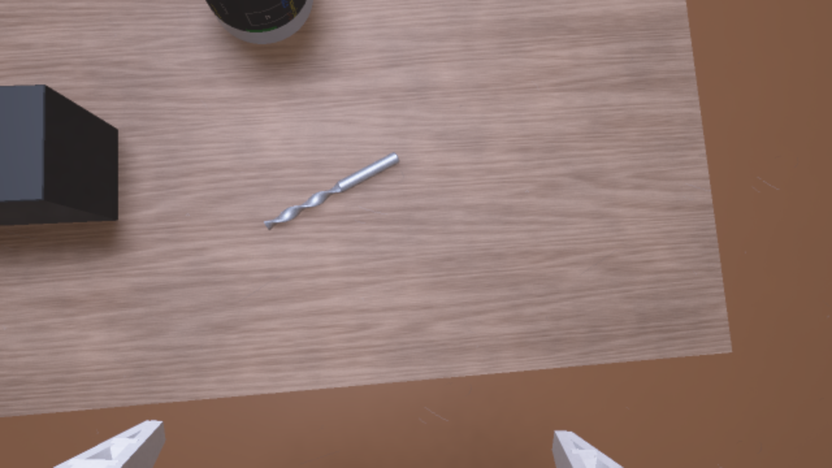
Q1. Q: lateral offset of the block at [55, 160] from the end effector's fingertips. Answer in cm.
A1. 15.2 left

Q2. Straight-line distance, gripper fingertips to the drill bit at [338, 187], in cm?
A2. 21.0

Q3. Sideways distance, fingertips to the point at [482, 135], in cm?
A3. 5.2 right

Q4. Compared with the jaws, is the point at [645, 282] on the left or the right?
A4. right

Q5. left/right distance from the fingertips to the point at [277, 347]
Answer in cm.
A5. 6.4 left

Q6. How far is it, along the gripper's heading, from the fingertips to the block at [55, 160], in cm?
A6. 15.1

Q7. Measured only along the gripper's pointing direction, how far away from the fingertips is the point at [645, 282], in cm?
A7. 19.8

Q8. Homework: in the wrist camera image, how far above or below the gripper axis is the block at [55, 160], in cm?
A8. 3.1 up

